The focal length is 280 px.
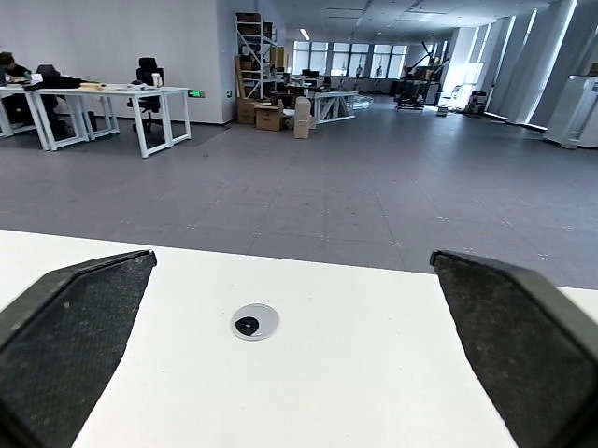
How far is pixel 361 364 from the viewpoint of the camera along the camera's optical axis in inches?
11.67

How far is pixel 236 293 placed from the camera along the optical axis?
38.0 cm

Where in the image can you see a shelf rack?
(250,47)

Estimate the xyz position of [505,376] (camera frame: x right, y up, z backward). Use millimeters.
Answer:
(51, -32, -68)

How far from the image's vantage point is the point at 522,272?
0.07 metres

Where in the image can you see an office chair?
(149, 71)

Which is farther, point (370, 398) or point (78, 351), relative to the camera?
point (370, 398)

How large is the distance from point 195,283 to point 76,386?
1.118 feet

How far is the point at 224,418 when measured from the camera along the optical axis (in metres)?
0.25

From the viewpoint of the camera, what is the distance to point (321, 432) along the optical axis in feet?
0.79

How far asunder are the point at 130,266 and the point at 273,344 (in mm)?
250

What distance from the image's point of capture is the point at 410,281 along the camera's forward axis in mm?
411

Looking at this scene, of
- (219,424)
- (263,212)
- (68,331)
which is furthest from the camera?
(263,212)

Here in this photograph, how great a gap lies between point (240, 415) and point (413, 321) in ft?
0.73

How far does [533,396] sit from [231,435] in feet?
0.79

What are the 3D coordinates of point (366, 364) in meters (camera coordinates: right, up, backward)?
(0.075, -0.127, -0.297)

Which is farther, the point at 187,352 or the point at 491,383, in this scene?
the point at 187,352

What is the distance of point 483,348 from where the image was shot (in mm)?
75

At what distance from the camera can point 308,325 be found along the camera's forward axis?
338mm
